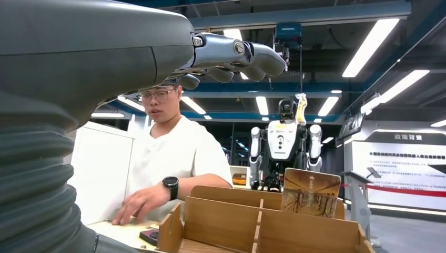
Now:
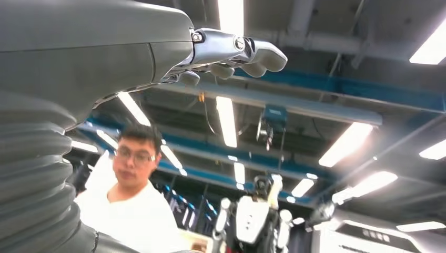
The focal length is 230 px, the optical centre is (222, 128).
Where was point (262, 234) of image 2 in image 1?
[295, 150]
